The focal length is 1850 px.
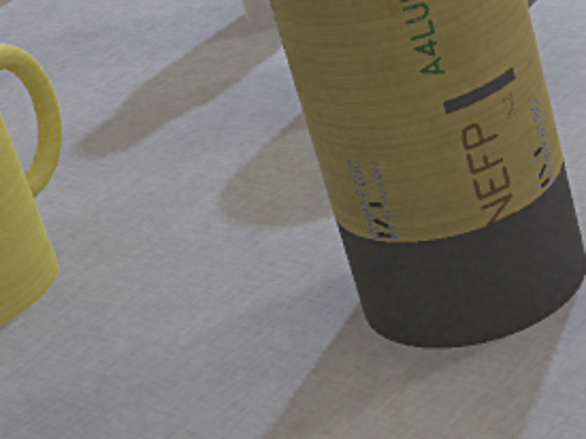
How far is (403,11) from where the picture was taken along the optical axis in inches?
20.87

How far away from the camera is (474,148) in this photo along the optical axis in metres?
0.552

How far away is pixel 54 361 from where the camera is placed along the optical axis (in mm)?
647

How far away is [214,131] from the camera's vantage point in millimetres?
783

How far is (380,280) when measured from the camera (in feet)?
1.918

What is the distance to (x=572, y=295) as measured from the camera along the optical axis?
592 mm

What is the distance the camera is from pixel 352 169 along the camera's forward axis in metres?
0.564
